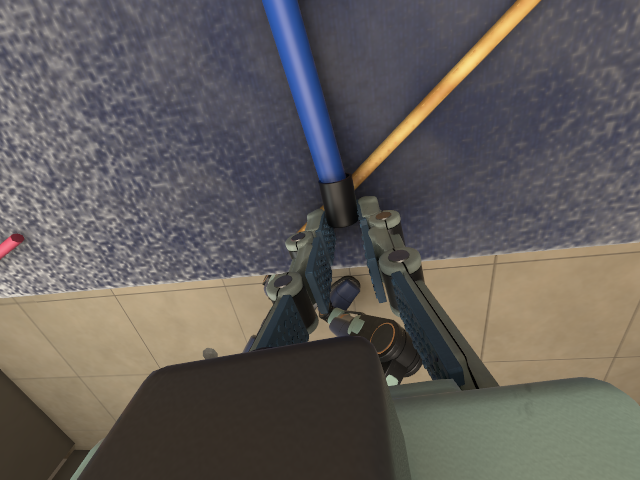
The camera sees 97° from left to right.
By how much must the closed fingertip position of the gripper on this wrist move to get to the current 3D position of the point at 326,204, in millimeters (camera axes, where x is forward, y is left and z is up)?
(-5, 12, 17)

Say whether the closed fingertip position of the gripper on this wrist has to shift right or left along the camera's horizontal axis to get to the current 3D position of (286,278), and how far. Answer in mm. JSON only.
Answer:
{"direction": "left", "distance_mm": 30}

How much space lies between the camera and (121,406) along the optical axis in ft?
5.314

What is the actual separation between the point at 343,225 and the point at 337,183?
2.6 cm

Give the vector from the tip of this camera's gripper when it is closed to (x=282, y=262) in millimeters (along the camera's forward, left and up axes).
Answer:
(41, 43, -20)

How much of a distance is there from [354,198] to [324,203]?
0.018 m

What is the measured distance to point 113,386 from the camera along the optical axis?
1.532m

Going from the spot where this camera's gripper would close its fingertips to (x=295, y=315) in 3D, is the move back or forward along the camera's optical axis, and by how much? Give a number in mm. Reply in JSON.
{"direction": "back", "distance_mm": 58}

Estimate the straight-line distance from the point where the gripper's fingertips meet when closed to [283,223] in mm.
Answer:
49

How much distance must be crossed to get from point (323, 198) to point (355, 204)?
0.019 m

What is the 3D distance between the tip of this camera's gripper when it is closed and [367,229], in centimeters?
3.2

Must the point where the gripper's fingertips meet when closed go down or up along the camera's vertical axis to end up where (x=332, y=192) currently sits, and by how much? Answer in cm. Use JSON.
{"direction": "up", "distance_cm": 2.3}

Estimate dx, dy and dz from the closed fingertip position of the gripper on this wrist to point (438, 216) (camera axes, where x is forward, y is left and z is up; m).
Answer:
(0.014, -0.061, 0.012)

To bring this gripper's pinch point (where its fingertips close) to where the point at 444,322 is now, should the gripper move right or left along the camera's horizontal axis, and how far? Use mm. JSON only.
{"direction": "right", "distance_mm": 22}

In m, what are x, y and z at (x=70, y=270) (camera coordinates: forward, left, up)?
(0.234, 0.205, -0.025)

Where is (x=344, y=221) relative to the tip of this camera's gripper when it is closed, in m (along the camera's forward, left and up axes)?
(-0.004, 0.001, 0.007)

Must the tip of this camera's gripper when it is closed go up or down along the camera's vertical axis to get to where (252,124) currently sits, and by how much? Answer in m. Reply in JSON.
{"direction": "up", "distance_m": 0.064}

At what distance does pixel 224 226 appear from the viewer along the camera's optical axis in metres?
0.202

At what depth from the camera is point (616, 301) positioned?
101.7cm

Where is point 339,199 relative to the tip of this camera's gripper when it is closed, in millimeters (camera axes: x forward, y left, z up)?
(-10, 4, 19)
